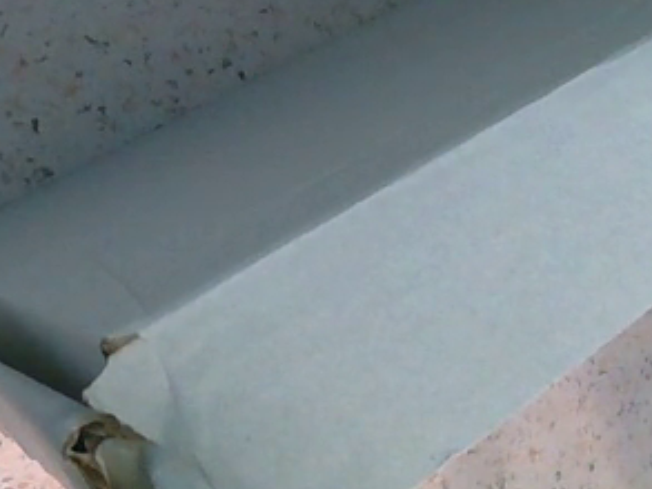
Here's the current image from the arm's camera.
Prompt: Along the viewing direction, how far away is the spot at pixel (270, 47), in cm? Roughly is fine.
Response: 24 cm

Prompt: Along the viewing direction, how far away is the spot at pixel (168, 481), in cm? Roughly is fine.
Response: 8 cm

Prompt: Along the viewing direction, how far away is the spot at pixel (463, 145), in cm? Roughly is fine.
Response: 11 cm

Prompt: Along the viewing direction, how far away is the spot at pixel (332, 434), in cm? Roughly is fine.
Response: 9 cm

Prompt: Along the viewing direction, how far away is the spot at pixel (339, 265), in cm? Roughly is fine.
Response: 10 cm

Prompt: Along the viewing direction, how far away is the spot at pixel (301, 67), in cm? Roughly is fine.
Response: 23 cm

